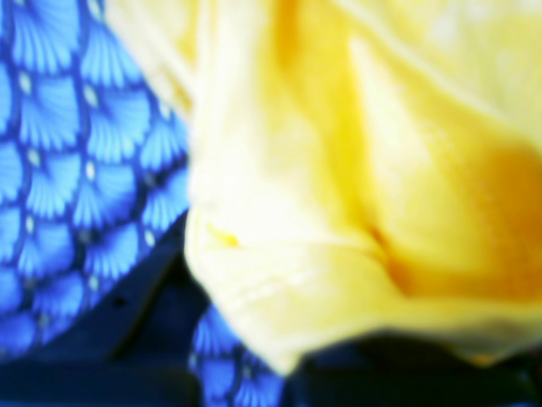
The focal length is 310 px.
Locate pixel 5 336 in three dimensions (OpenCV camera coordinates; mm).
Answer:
(-122, 61, 127)

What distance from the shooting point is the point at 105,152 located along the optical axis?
3.86 inches

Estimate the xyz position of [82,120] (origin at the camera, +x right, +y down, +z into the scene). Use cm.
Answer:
(-6.2, -2.7, 9.5)

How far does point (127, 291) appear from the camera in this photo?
6.3cm

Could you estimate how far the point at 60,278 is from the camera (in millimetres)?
116

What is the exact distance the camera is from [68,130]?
0.317ft

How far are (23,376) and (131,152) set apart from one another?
2.84 inches

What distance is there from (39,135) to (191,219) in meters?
0.062

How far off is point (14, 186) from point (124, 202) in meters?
0.043

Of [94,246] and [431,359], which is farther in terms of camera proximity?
[94,246]

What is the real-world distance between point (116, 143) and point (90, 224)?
3.4 centimetres

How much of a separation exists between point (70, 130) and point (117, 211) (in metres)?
0.031

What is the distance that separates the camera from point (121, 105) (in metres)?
0.092

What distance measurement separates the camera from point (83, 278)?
0.115 m

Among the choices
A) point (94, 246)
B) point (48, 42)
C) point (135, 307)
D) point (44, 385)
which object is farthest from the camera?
point (94, 246)

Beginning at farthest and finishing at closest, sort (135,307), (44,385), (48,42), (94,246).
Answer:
(94,246) > (48,42) > (135,307) > (44,385)

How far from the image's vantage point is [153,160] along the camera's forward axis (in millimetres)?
95

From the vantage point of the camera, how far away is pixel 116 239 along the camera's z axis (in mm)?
109

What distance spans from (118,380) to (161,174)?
0.228 feet

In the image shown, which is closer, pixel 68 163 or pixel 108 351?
pixel 108 351

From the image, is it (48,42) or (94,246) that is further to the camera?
(94,246)

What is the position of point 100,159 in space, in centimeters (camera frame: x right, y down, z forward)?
(-5.8, -1.5, 9.9)

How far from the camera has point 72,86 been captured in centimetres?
9.2
